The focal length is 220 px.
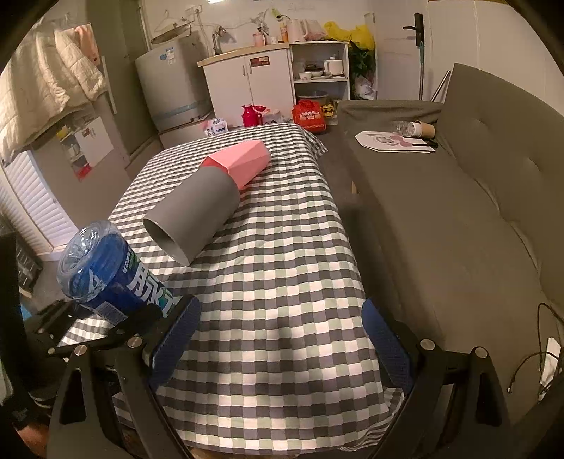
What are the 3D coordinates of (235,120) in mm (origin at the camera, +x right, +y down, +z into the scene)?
(-411, -1017, 1677)

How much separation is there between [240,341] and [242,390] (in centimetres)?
4.1

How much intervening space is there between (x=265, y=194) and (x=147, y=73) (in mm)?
1897

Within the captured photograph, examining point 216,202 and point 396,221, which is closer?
point 216,202

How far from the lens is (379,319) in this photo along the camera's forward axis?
0.089m

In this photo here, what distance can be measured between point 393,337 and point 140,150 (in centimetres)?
196.3

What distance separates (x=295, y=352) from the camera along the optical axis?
0.497 feet

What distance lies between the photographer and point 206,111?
1.612 m

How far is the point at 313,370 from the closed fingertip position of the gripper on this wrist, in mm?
67

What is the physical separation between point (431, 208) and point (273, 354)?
1.918 ft

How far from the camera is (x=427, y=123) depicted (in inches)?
30.17

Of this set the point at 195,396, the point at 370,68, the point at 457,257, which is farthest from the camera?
the point at 370,68

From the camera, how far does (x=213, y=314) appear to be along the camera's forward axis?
18.0 cm

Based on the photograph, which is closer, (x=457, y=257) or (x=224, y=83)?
(x=457, y=257)

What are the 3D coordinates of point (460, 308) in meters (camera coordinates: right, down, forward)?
(0.373, 0.149, 0.324)

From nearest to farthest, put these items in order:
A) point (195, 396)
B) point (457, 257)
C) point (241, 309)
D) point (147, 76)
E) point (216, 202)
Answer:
point (195, 396) < point (241, 309) < point (216, 202) < point (457, 257) < point (147, 76)

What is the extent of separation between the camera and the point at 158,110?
4.711 feet

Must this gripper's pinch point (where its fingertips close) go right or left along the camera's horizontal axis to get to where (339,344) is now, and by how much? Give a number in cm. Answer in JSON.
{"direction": "right", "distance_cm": 4.2}

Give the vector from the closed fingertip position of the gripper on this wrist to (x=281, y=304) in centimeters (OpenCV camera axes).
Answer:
(-0.2, 2.1, 5.2)

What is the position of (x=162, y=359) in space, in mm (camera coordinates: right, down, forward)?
(-46, 47, 64)

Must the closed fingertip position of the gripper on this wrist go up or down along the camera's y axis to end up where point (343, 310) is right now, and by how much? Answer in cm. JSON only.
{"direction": "down", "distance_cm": 2.4}

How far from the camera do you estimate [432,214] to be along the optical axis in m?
0.496

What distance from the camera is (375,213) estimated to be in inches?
24.19

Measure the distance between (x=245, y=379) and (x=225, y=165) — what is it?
228mm

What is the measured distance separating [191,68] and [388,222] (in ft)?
6.069

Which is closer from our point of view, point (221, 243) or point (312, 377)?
point (312, 377)

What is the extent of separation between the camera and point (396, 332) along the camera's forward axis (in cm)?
7.5
